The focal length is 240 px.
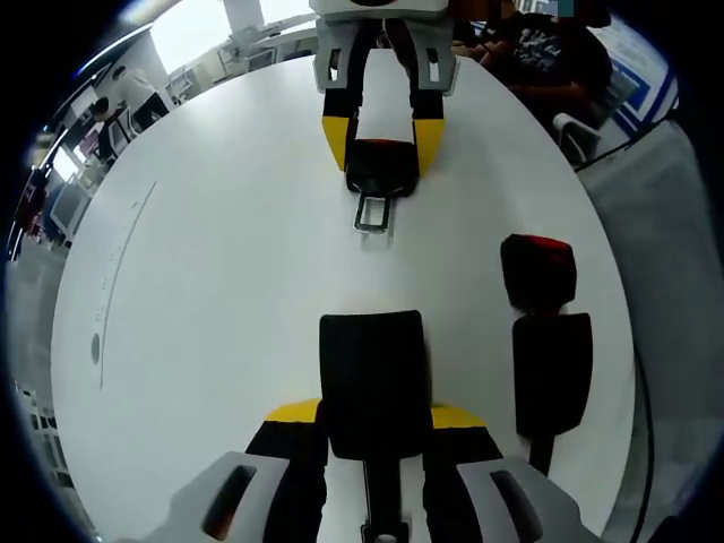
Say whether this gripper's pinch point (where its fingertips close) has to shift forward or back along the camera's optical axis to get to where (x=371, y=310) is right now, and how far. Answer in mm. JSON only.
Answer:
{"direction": "forward", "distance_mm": 26}

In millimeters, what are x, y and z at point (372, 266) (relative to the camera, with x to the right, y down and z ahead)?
(0, -13, 151)

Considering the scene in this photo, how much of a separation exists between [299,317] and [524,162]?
250 mm

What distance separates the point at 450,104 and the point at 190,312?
1.135ft

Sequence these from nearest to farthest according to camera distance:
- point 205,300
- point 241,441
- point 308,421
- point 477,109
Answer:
1. point 308,421
2. point 241,441
3. point 205,300
4. point 477,109

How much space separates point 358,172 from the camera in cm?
15.1

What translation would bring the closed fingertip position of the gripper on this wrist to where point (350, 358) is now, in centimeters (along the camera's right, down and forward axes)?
(-1.3, -2.7, -1.1)

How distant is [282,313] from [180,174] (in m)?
0.251

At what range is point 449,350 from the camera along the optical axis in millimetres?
132

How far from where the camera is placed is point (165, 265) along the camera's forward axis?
0.527 ft

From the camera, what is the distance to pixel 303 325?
14.0 centimetres

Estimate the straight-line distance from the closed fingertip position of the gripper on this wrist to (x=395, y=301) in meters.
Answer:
0.058

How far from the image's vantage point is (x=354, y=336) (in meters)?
0.107

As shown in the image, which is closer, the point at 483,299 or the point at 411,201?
the point at 483,299

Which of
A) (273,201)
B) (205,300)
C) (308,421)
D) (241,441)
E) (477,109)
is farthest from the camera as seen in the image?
(477,109)

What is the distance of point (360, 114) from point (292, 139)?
78 millimetres

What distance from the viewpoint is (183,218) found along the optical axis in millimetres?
177

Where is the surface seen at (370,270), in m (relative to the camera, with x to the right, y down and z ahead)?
(-0.001, -0.010, 0.150)

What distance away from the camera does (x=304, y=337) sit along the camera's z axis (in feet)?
0.451

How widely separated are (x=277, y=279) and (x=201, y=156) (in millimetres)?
227

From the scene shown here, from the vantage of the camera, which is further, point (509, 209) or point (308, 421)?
point (509, 209)

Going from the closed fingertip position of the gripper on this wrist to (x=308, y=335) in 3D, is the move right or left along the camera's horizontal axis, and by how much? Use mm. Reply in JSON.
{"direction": "left", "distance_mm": 42}

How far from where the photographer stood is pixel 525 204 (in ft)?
0.542

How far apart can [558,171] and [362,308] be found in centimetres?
25.6

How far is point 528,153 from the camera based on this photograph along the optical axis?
0.189m

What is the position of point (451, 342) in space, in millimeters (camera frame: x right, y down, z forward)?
(47, 32, 133)
